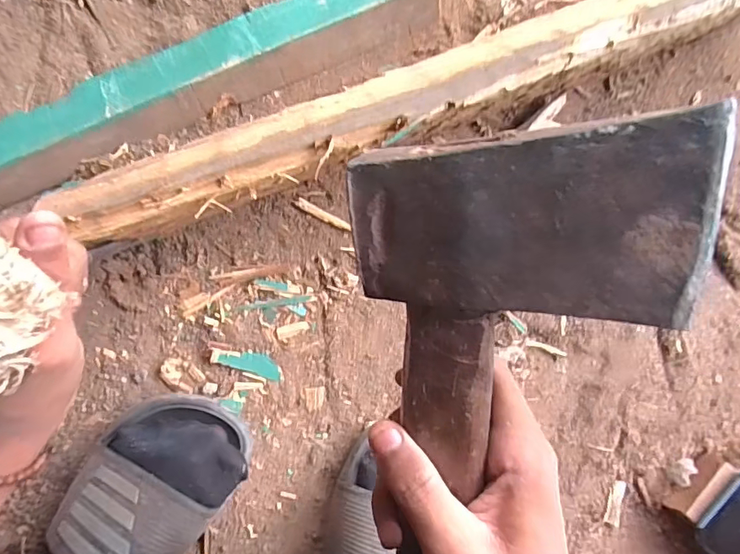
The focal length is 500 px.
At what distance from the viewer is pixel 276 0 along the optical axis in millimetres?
384

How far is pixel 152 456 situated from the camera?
353 mm

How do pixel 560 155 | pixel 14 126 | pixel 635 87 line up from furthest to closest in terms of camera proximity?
pixel 635 87
pixel 14 126
pixel 560 155

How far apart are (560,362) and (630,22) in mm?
262

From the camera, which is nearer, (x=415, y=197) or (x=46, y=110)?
(x=415, y=197)

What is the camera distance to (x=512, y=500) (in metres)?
0.20

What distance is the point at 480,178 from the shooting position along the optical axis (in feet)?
0.52

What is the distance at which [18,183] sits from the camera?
0.36m

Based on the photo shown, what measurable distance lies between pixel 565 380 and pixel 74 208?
40.4cm

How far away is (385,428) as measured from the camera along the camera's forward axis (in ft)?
0.67

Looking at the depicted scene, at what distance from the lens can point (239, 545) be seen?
42.4cm

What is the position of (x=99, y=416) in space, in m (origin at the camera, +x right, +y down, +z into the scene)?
(-0.224, 0.115, 0.393)

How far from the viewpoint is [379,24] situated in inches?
14.96

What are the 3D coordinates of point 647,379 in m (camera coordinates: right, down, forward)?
(0.239, 0.089, 0.445)

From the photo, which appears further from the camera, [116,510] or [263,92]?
[263,92]

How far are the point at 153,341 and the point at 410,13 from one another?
32.7 centimetres

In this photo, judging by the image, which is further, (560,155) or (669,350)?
(669,350)

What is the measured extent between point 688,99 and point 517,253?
0.37 meters

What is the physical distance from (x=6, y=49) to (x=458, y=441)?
427 mm

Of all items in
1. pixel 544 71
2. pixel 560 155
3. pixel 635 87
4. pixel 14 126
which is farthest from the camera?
pixel 635 87

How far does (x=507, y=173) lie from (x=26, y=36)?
399 millimetres

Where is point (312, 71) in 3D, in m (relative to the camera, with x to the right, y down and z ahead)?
(-0.046, -0.161, 0.389)

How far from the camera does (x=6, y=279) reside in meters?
0.16
